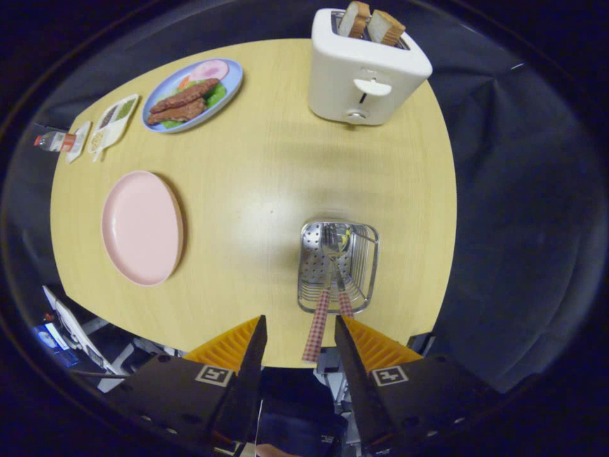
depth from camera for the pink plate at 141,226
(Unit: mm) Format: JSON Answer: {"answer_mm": 272}
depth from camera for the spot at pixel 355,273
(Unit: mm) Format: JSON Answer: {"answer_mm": 275}
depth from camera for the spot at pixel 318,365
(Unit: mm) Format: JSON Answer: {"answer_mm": 287}
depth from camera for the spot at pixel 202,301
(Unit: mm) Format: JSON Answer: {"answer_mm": 281}
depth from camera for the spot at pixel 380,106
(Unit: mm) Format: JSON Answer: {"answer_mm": 198}
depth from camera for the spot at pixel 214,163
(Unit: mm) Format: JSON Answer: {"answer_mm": 276}
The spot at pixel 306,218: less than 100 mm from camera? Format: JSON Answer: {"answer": false}
